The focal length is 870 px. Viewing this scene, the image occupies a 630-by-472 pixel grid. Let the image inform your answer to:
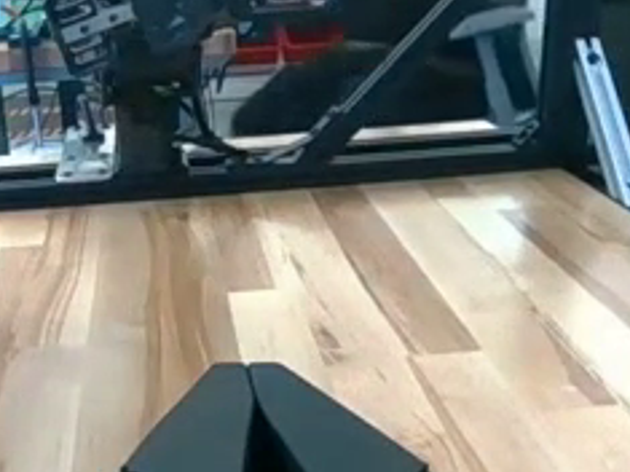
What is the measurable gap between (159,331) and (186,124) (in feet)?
0.954

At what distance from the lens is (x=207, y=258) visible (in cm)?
62.5

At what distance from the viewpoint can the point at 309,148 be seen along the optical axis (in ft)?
2.532

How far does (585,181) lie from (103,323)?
441 millimetres

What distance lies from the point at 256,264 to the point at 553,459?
27.1cm

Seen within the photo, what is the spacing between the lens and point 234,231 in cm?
67.6

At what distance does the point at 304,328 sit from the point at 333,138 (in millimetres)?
284

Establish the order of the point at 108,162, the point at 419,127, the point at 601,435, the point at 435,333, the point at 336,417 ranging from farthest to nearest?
the point at 419,127 > the point at 108,162 > the point at 435,333 > the point at 601,435 > the point at 336,417

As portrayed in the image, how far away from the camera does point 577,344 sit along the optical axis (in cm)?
50.8

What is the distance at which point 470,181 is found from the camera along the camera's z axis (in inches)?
30.71

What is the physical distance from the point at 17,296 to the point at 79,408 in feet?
0.517

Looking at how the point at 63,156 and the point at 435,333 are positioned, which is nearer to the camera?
the point at 435,333

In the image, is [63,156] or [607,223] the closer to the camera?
[607,223]

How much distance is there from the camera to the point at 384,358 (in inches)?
19.33

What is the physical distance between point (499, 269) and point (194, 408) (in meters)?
0.534

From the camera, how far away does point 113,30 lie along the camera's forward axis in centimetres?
57.7

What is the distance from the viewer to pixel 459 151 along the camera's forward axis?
806 millimetres

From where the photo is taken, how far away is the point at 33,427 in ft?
1.386

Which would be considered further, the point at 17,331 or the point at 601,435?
the point at 17,331

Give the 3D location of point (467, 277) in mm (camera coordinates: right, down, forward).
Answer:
(97, 28, 591)

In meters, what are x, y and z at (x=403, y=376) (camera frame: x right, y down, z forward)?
(0.045, 0.075, 0.472)

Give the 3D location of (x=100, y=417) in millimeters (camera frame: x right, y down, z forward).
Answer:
(-111, 93, 434)

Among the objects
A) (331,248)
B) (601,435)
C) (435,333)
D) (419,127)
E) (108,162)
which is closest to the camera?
(601,435)
